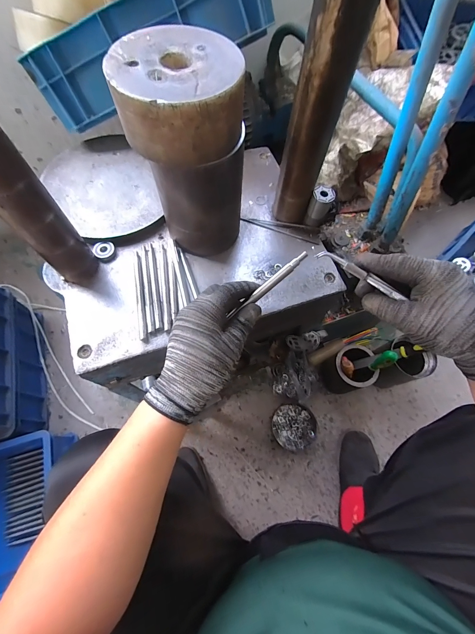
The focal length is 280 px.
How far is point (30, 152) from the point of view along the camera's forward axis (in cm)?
81.0

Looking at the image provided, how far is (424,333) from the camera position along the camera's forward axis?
272 millimetres

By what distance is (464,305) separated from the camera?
0.854 ft

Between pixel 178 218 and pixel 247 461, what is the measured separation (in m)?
0.652

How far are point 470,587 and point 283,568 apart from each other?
0.717 feet

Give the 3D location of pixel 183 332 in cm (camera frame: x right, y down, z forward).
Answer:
(-5.6, 1.6, 29.2)

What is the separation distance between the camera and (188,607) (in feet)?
1.055

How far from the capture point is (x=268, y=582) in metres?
0.304

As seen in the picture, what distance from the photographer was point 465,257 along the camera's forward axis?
0.930m

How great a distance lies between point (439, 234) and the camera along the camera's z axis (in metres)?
1.153

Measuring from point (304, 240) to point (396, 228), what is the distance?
0.593 ft

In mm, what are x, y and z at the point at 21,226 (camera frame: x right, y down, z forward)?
(-271, -114, 352)

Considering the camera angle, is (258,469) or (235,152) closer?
(235,152)

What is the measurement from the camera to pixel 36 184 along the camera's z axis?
342 mm

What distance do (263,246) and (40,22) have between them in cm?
58.5

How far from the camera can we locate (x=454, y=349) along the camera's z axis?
271 mm

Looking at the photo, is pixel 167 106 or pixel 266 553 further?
pixel 266 553

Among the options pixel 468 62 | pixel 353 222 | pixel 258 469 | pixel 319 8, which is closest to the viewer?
pixel 319 8

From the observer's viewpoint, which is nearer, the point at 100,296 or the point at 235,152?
the point at 235,152

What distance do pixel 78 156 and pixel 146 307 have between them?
0.370 meters

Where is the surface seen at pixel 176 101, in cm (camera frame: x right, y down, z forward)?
(-5.9, -20.8, 27.0)

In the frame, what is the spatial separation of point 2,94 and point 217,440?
104.4 centimetres

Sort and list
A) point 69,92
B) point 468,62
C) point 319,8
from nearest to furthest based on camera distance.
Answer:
1. point 319,8
2. point 468,62
3. point 69,92
